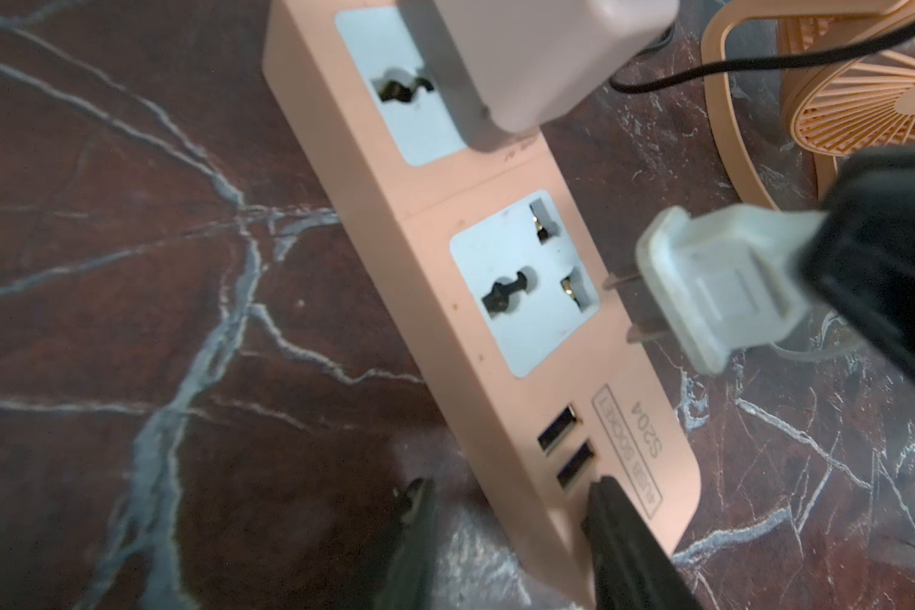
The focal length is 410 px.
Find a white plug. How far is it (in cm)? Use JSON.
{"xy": [716, 264], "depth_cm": 6.9}
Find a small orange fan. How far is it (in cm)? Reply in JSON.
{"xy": [898, 91], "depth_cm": 19.8}
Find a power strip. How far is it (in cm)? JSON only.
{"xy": [464, 226], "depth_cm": 9.2}
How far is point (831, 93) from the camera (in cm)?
20.2
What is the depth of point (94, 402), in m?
0.08
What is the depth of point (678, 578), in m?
0.07
